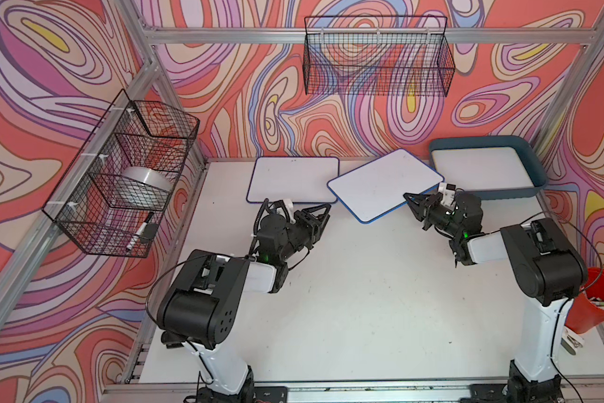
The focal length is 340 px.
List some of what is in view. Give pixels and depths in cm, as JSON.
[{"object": "silver tape roll", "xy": [149, 187], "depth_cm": 70.8}]
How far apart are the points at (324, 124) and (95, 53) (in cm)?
62.3
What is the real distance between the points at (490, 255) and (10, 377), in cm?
87.5
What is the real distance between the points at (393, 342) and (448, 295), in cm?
18.8
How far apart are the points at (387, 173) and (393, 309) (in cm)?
40.2
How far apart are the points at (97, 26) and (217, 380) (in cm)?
78.8
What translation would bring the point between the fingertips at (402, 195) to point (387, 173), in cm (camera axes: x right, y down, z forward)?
-3.3, -6.9, 9.5
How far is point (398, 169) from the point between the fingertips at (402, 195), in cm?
12.8
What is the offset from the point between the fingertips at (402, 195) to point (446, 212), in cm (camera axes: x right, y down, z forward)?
9.8, 4.1, -8.6
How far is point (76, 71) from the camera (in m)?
0.701
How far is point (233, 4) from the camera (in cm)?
87.3
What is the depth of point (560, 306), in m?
0.572
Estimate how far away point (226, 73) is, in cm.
101.3
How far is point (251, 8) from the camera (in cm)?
88.0
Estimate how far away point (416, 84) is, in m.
1.040
